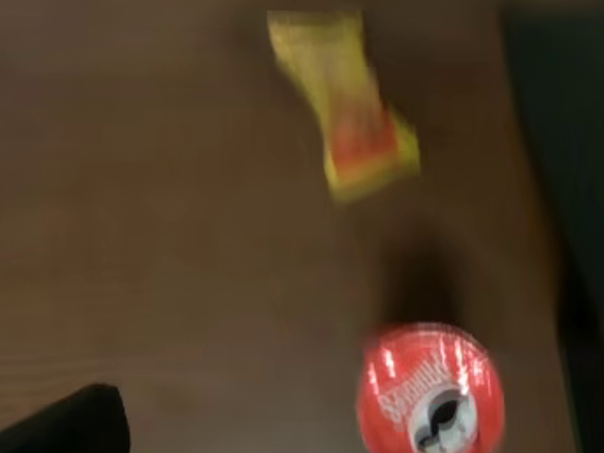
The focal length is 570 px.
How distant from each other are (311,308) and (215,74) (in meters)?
0.182

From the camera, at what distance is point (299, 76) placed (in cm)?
39.1

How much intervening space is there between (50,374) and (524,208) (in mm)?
331

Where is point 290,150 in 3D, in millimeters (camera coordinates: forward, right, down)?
(404, -6, -53)

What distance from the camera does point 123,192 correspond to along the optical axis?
41.3cm

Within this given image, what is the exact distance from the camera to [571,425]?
0.343 m

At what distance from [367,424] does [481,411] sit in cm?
5.4

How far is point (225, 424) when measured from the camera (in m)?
0.373

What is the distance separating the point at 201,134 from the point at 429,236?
175mm

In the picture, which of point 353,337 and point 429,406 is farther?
point 353,337

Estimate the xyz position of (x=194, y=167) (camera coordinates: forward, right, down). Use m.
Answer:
(0.410, -0.073, -0.041)

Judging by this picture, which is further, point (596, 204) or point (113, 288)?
point (113, 288)

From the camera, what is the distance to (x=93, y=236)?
0.409 metres

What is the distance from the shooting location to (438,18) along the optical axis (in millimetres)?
409

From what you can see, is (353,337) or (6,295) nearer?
(353,337)

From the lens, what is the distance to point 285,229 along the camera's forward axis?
1.289 ft

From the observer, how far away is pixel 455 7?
0.409 m

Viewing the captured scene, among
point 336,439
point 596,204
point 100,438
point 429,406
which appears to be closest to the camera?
point 100,438

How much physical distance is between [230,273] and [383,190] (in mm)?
117

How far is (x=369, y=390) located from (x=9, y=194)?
296 mm

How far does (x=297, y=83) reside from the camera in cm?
41.3

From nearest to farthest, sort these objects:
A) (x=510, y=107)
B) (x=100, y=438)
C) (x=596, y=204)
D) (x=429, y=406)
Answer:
1. (x=100, y=438)
2. (x=429, y=406)
3. (x=596, y=204)
4. (x=510, y=107)

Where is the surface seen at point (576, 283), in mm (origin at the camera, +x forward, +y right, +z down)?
(360, 183, 38)
